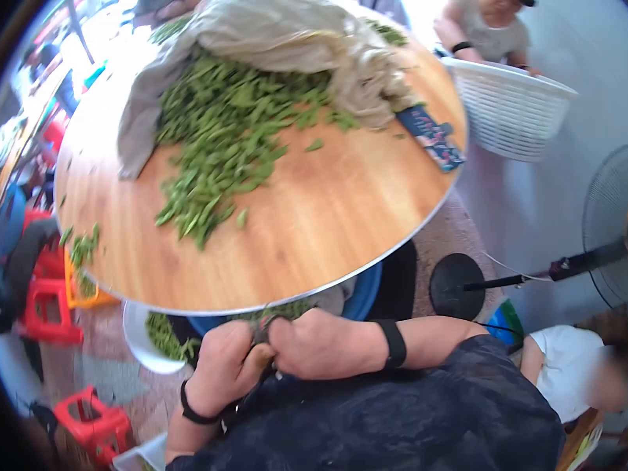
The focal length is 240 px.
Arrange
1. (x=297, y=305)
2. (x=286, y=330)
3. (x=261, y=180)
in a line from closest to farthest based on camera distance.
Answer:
(x=286, y=330)
(x=261, y=180)
(x=297, y=305)

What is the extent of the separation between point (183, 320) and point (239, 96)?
46.9 cm

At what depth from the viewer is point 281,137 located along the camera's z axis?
365 mm

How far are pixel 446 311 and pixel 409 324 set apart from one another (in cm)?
104.4

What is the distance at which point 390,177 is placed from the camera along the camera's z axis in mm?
371

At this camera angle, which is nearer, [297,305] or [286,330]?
[286,330]

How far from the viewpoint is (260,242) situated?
12.66 inches

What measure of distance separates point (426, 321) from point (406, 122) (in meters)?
0.36

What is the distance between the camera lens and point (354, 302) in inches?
18.13

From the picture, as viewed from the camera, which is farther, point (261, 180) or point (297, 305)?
point (297, 305)

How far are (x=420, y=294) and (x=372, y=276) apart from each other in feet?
2.50

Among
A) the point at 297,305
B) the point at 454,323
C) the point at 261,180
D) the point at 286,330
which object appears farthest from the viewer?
the point at 297,305

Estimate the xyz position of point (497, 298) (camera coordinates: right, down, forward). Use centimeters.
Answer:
(107.3, 37.5, 107.9)

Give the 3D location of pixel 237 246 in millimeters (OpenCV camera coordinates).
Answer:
(-104, 15, 318)

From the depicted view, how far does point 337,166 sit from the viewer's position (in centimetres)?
37.1

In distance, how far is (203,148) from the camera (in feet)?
1.05

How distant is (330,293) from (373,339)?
249 millimetres

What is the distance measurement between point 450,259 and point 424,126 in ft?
3.10

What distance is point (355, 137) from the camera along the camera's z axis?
0.39 metres

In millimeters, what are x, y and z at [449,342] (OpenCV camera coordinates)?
(177, 144, 261)

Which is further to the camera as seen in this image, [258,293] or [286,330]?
[258,293]

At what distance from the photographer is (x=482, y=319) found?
102.3cm

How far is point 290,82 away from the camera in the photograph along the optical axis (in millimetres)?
379
